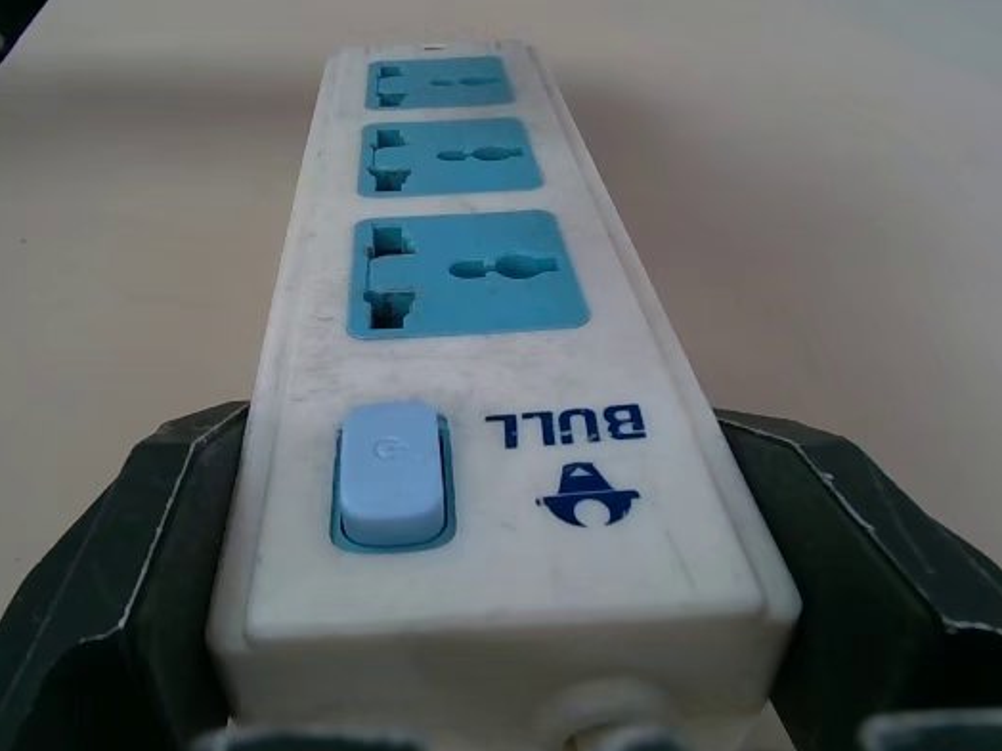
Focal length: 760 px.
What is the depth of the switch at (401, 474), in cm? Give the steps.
Actual size ≈ 1.0 cm
Opposite edges: (340, 479), (443, 471)
Apparent size = sqrt((443 - 340)^2 + (479 - 471)^2) = 103 px
Depth = focal length * actual size / apparent size = 760 * 1.0 / 103 = 7.4 cm
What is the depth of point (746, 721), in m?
0.07
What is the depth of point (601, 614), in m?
0.07
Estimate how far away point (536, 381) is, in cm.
8.9
